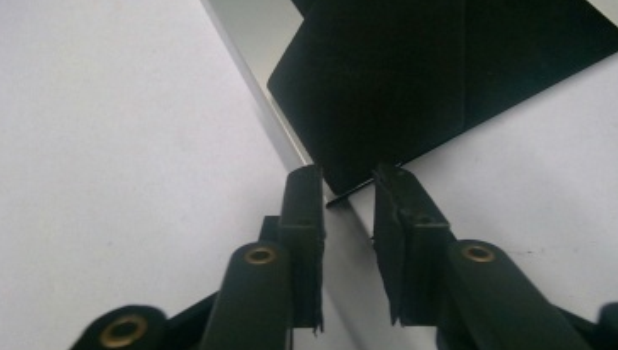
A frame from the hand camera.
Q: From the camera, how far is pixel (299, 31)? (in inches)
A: 6 inches
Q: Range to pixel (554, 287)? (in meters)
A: 0.11 meters
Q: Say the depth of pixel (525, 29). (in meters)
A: 0.14 meters
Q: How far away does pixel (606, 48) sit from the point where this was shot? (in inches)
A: 5 inches
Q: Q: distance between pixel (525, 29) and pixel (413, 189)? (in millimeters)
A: 106 millimeters
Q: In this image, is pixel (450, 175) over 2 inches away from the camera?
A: Yes
